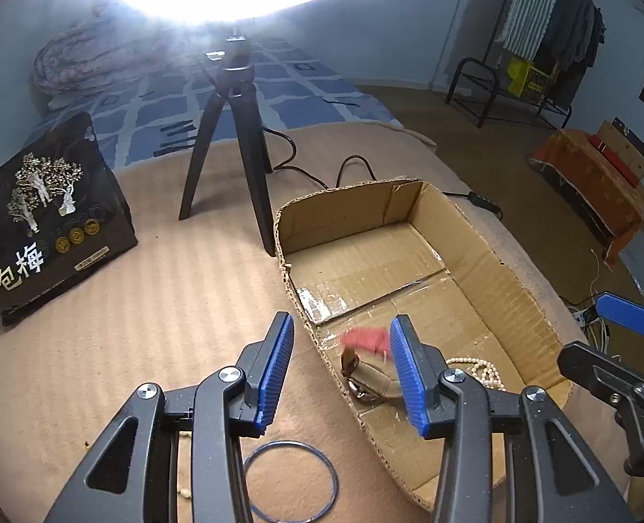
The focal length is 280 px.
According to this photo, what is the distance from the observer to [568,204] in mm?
1070

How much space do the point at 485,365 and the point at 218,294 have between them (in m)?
0.250

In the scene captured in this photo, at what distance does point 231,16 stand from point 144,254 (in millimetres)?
239

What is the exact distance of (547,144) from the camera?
1.051 metres

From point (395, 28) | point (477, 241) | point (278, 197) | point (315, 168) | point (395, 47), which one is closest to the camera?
point (477, 241)

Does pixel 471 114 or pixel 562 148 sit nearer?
pixel 562 148

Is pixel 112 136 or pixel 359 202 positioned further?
pixel 112 136

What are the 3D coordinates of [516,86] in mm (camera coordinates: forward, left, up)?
(1315, -1313, 1187)

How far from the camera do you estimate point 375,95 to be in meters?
1.459

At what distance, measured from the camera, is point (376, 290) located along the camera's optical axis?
25.7 cm

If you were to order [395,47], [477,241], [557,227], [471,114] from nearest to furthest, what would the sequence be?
[477,241], [557,227], [395,47], [471,114]

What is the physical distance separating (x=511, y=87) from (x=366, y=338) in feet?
6.947

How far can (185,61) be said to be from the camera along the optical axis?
26.50 inches

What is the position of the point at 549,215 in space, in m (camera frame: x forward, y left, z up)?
(0.971, -1.032, 0.198)

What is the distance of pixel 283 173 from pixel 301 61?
665mm

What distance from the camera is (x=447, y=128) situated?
1.298m

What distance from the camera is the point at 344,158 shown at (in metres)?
0.390

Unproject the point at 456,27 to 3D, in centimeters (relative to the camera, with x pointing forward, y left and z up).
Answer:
(127.3, -89.1, 158.9)

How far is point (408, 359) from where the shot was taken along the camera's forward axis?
0.286ft

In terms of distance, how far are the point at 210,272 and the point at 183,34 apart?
849 millimetres

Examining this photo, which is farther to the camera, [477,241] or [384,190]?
[384,190]

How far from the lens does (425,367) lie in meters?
0.081

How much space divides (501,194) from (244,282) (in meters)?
1.147
